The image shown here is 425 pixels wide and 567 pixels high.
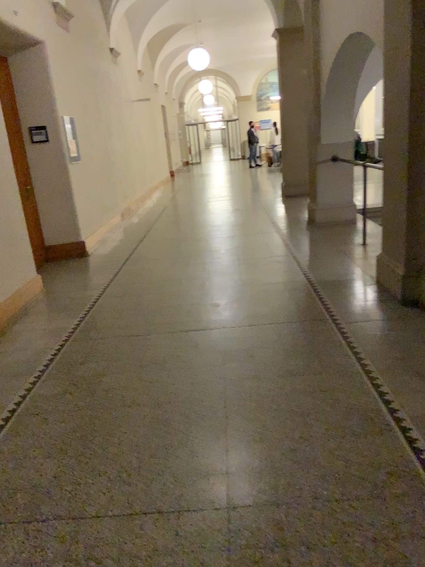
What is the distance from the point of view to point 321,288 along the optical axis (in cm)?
421

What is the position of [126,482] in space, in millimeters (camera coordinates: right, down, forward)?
(-374, 900, 2053)

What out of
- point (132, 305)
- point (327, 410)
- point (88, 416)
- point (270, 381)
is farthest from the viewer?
point (132, 305)

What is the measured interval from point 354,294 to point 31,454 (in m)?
2.78

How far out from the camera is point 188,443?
2.27 metres

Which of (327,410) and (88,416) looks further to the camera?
(88,416)

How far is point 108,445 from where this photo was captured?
7.62 ft

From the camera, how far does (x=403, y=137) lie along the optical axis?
11.6 feet

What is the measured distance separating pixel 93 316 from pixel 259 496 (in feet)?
8.40

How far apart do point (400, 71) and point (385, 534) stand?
122 inches

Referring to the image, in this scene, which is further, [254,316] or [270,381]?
[254,316]

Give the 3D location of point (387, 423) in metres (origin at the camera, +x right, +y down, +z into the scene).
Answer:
(0.85, 0.70, 2.26)

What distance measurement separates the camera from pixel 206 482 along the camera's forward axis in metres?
2.00

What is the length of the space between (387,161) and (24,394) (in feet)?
10.3

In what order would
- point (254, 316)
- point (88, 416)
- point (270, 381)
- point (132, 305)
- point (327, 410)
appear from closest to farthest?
point (327, 410) < point (88, 416) < point (270, 381) < point (254, 316) < point (132, 305)

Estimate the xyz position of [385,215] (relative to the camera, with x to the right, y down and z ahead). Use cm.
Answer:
(143, -51, 386)

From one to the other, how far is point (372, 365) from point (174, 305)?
1.88 metres

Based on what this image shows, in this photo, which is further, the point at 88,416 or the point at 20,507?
the point at 88,416

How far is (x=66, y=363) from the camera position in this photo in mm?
3258

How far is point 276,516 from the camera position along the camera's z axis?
5.87ft

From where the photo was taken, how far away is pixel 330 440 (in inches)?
86.1

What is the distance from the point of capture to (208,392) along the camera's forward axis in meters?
2.71

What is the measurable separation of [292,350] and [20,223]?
287 centimetres
